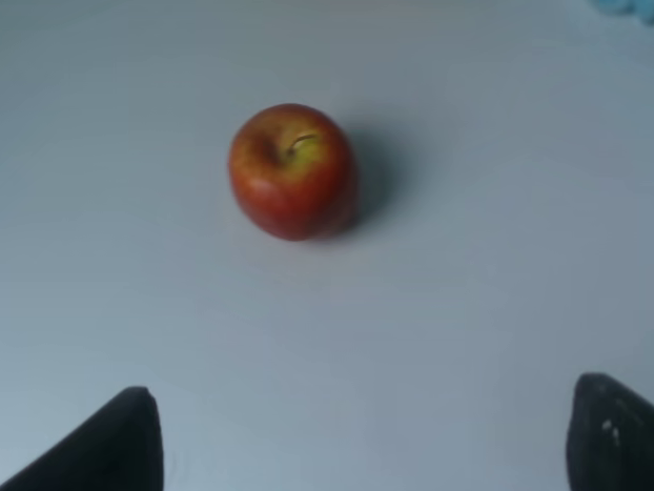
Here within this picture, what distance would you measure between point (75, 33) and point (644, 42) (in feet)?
1.383

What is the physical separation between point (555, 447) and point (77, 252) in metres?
0.320

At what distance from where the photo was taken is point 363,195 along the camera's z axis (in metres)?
0.434

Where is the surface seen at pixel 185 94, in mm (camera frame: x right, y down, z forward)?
(-102, -110, 466)

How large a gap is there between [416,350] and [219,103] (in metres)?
0.224

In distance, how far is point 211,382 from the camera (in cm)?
39.0

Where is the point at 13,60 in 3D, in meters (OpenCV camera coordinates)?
(-0.233, -0.137, 0.479)

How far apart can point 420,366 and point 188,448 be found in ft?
0.476

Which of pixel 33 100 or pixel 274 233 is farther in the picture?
pixel 33 100

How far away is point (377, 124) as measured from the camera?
0.454 metres

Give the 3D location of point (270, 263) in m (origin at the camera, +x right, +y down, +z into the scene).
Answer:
(-0.037, 0.012, 0.417)

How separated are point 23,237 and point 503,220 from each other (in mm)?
318

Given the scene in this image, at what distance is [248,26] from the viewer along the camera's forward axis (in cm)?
48.5

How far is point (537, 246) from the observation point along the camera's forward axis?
42.1cm

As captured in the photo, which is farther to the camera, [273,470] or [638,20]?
[638,20]

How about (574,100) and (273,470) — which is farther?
(574,100)

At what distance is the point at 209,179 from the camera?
17.36 inches

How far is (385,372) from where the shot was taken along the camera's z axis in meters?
0.389

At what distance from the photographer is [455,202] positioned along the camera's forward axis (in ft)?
1.410

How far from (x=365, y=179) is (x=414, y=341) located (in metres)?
0.117

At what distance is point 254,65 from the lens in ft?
1.551
